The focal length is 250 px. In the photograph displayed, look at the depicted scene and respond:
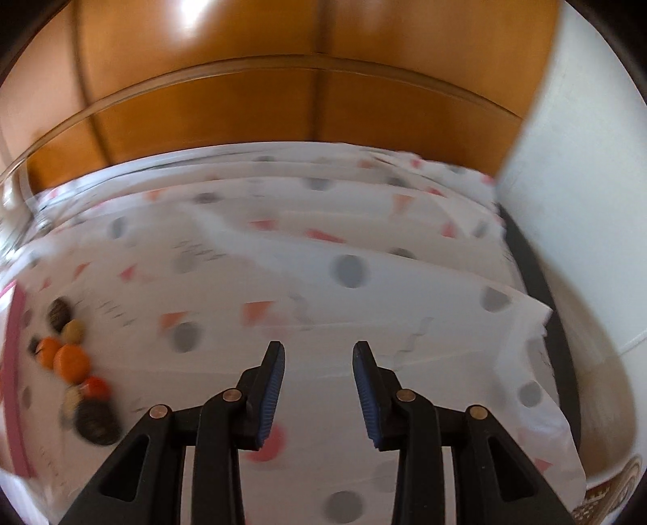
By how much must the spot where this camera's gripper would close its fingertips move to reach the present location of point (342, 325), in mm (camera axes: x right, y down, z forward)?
(20, 2, 85)

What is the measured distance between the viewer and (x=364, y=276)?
21.0 cm

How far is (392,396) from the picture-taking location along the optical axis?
0.075 m

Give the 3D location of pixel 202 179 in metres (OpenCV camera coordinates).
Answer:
(-0.162, -0.144, 0.299)

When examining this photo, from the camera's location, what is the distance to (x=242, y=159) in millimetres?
322

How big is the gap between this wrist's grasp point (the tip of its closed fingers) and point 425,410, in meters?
0.072

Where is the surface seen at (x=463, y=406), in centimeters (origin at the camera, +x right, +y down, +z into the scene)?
(13.1, 11.4, 17.6)

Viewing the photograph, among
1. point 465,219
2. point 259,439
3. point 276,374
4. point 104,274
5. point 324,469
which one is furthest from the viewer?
point 465,219

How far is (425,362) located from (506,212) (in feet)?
1.241

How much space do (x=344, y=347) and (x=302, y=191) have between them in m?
0.173

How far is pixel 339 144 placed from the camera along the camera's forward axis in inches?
13.19

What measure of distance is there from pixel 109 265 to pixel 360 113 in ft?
1.317

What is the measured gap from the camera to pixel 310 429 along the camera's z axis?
0.166 meters

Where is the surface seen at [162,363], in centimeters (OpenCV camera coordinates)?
(-13.8, 7.3, 18.0)

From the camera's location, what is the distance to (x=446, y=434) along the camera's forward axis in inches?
2.39

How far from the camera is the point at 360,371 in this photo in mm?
98

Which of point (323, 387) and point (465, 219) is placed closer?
point (323, 387)

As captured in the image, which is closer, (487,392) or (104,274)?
(487,392)

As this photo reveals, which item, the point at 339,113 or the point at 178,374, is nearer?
the point at 178,374

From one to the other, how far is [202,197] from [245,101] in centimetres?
16.0

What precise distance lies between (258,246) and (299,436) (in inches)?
6.82

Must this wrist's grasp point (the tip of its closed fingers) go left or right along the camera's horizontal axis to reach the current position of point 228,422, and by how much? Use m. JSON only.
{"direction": "left", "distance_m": 0.028}

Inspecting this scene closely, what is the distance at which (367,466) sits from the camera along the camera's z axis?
15.1 cm

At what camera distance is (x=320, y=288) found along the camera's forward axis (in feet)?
0.745

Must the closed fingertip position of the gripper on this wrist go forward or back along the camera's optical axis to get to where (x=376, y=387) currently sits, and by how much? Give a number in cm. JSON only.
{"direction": "back", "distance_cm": 4.7}

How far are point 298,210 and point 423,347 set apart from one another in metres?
0.194

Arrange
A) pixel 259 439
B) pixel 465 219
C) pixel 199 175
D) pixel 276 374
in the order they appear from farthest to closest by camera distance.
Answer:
pixel 199 175 > pixel 465 219 > pixel 276 374 > pixel 259 439
